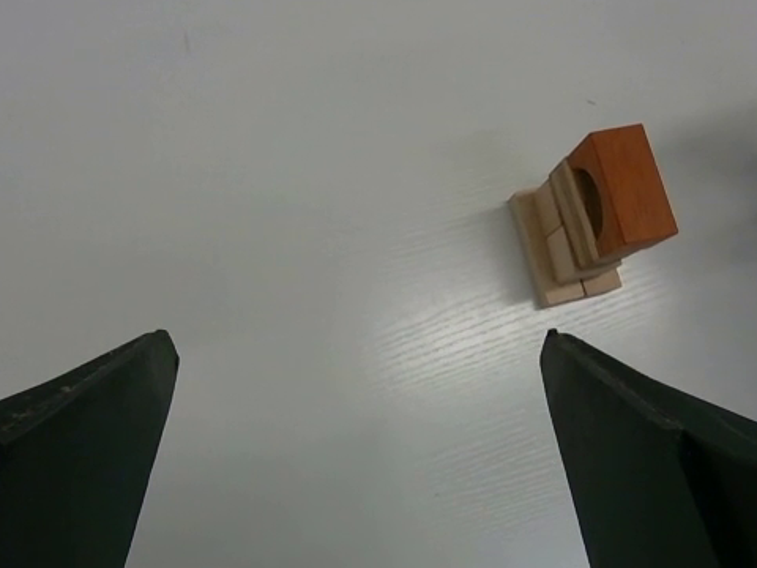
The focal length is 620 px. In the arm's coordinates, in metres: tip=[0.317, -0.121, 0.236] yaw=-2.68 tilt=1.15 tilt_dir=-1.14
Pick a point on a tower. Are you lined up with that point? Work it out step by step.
Tower: at (593, 212)
Where the gripper would land, going straight down: (343, 404)
Gap right in the image ≈ 0.130 m
Gap up in the image ≈ 0.094 m
Image right, in the arm's axes = (cos(yaw), sin(yaw)) = (cos(-2.68), sin(-2.68)) = (-0.895, -0.445)
Image up, in the arm's axes = (-sin(yaw), cos(yaw)) = (0.445, -0.895)
Move = gap right * image right + gap up * image up = 0.130 * (-0.895, -0.445) + 0.094 * (0.445, -0.895) = (-0.075, -0.142) m
New position = tip + move = (0.317, -0.121) + (-0.075, -0.142) = (0.242, -0.263) m
Distance to move = sqrt((-0.075)^2 + (-0.142)^2) = 0.161 m
Lined up (within 0.02 m)? 0.161 >= 0.02, so no
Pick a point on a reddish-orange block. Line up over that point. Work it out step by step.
Reddish-orange block: at (625, 183)
Where the gripper would land, going straight down: (343, 404)
Gap right in the image ≈ 0.137 m
Gap up in the image ≈ 0.100 m
Image right, in the arm's axes = (cos(yaw), sin(yaw)) = (cos(-2.68), sin(-2.68)) = (-0.895, -0.445)
Image up, in the arm's axes = (-sin(yaw), cos(yaw)) = (0.445, -0.895)
Move = gap right * image right + gap up * image up = 0.137 * (-0.895, -0.445) + 0.100 * (0.445, -0.895) = (-0.078, -0.150) m
New position = tip + move = (0.317, -0.121) + (-0.078, -0.150) = (0.239, -0.271) m
Distance to move = sqrt((-0.078)^2 + (-0.150)^2) = 0.169 m
Already lined up (within 0.02 m)? 0.169 >= 0.02, so no
